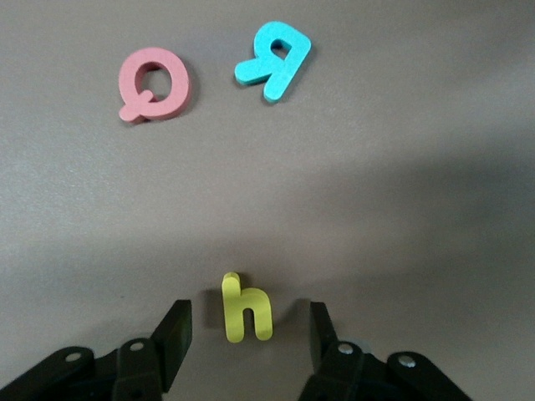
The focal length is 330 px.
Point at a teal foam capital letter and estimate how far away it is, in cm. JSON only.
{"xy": [272, 68], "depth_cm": 15.3}
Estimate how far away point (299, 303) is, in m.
0.168
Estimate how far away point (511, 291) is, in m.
0.173
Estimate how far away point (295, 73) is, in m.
0.155
